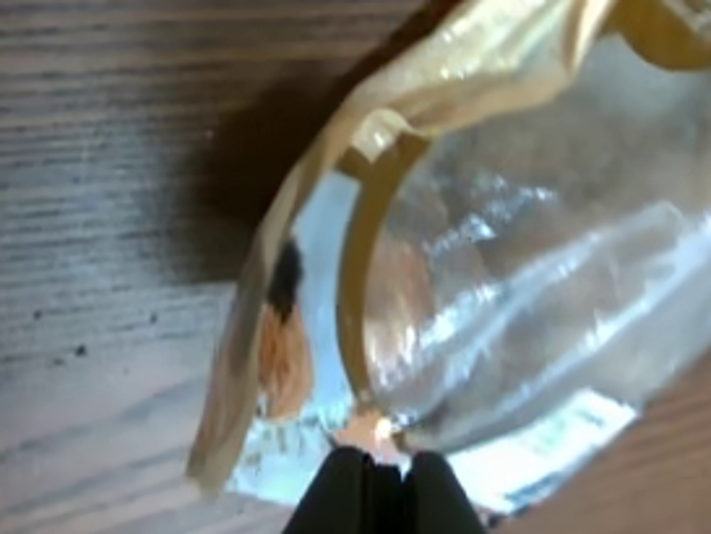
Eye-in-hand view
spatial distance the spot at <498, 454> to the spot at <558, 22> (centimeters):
7
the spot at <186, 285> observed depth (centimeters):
16
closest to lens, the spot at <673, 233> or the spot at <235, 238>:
spot at <673, 233>
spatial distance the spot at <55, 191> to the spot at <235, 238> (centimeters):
3
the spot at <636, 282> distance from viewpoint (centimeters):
13
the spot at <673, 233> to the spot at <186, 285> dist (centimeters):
9
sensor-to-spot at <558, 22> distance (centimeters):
14
